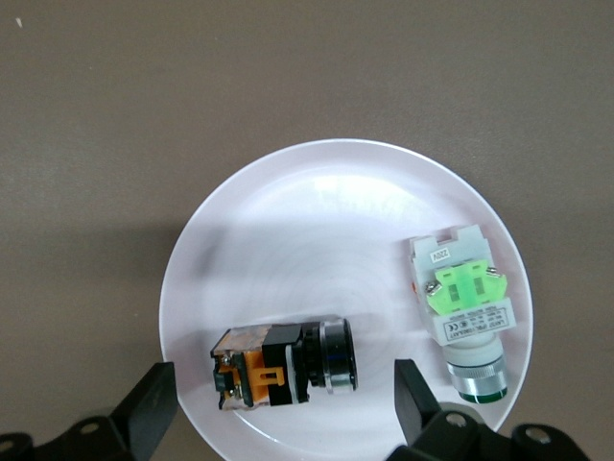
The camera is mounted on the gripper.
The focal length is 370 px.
Input: Would a 8 mm slot accommodate the green-marked component at pixel (465, 285) widthwise? (yes/no)
Output: No
Input: Along the viewing direction, how far away is the green-marked component at pixel (465, 285)? Use mm. No need to be exact.
Output: Roughly 168 mm
Input: From the image, estimate how long the green-marked component at pixel (465, 285) really is. Use mm. No need to be exact.
Output: Roughly 35 mm
